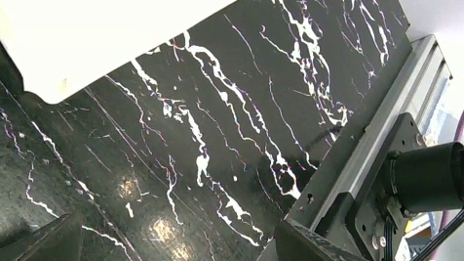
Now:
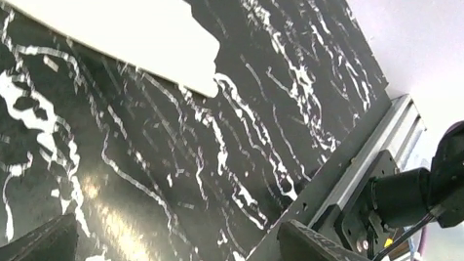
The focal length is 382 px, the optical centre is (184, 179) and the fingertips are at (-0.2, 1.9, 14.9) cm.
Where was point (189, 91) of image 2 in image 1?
[153, 78]
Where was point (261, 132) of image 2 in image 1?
[254, 117]
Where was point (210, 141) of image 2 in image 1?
[185, 143]
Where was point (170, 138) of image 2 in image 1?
[128, 149]
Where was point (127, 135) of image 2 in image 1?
[63, 158]
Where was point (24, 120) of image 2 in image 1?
out of view
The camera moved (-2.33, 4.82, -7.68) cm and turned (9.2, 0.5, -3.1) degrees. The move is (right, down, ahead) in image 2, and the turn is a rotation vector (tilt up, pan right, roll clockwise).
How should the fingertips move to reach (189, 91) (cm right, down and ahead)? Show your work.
In image 1: (153, 78)
Lens distortion: small
With the camera's turn undone = (153, 78) rotated by (-9.2, -0.5, 3.1) degrees = (154, 140)
Parallax in y = 140 − 91 = 49 px
Pixels from centre = 140 − 179 = -39 px
Depth = (focal length × move down − pixels from centre × move ahead) / parallax = (382 × 4.82 − (-39) × (-7.68)) / 49 = (1841.24 − 299.52) / 49 = 1541.72 / 49 = 31.5 cm
Right of the camera = (x − centre x) × depth / focal length = (189 − 184) × 31.5 / 382 = 0.4 cm
Down from the camera = (y − centre y) × depth / focal length = (91 − 179) × 31.5 / 382 = -7.3 cm
Offset = (right, down, depth) − fingertips = (0.4, -7.3, 31.5) − (-0.2, 1.9, 14.9) = (0.6, -9.2, 16.6) cm
Between the fingers? no
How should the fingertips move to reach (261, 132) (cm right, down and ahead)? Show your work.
In image 1: (254, 117)
Lens distortion: small
With the camera's turn undone = (254, 117) rotated by (-9.2, -0.5, 3.1) degrees = (251, 183)
Parallax in y = 183 − 132 = 51 px
Pixels from centre = 183 − 179 = 4 px
Depth = (focal length × move down − pixels from centre × move ahead) / parallax = (382 × 4.82 − 4 × (-7.68)) / 51 = (1841.24 − (-30.72)) / 51 = 1871.96 / 51 = 36.7 cm
Right of the camera = (x − centre x) × depth / focal length = (261 − 184) × 36.7 / 382 = 7.4 cm
Down from the camera = (y − centre y) × depth / focal length = (132 − 179) × 36.7 / 382 = -4.5 cm
Offset = (right, down, depth) − fingertips = (7.4, -4.5, 36.7) − (-0.2, 1.9, 14.9) = (7.6, -6.4, 21.8) cm
Between the fingers? no
